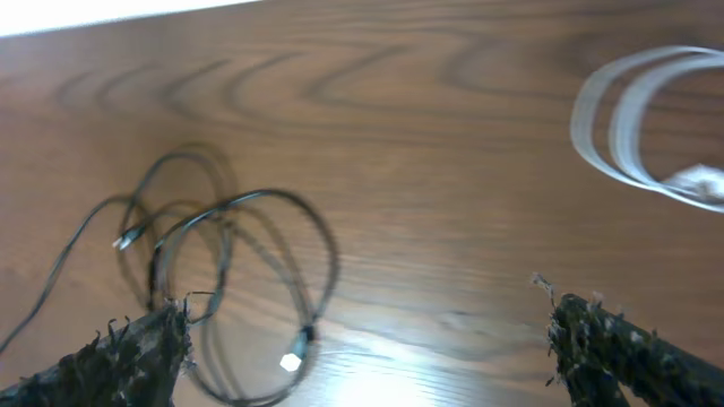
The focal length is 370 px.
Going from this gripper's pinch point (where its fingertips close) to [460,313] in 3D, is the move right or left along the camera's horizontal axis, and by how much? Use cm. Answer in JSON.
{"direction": "right", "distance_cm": 8.6}

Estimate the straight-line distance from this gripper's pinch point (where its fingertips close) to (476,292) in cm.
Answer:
23.6

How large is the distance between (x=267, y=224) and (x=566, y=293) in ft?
0.906

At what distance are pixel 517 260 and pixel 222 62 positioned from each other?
366 mm

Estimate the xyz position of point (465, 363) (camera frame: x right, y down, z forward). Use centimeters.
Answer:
(8.9, 13.5, 30.5)

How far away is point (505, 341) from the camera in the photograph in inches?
11.64

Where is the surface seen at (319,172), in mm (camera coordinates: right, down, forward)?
(-38, -29, 361)

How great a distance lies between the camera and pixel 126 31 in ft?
1.532

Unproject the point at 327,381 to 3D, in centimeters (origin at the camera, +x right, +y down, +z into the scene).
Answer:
(-2.9, 17.0, 34.6)

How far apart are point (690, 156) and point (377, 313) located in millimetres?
269

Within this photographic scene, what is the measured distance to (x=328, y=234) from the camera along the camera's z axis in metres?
0.354

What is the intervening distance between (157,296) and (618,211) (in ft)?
1.526

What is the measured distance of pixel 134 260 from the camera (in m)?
0.440

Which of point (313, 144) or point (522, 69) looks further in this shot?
point (313, 144)

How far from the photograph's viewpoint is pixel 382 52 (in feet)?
1.135

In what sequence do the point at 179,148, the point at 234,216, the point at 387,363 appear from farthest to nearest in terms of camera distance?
the point at 179,148
the point at 234,216
the point at 387,363

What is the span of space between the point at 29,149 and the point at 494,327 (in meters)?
0.647

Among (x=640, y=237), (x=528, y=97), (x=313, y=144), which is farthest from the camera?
(x=313, y=144)

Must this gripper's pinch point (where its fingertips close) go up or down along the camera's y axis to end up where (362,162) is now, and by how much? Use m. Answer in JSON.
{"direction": "up", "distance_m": 0.072}

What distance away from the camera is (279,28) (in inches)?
15.24

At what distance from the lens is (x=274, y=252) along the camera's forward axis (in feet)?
1.227

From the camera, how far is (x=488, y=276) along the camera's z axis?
11.94 inches

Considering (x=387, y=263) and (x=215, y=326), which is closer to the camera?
(x=387, y=263)

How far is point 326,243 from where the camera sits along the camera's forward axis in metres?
0.355

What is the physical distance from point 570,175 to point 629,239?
6.2 cm

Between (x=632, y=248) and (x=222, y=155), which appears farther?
(x=222, y=155)

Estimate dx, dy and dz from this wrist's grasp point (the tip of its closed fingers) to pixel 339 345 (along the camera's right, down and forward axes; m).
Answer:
(-0.017, 0.100, 0.249)
